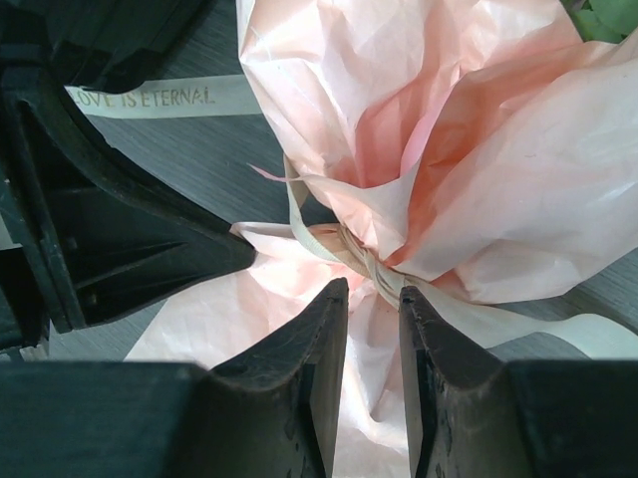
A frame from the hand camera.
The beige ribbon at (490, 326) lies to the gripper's right.
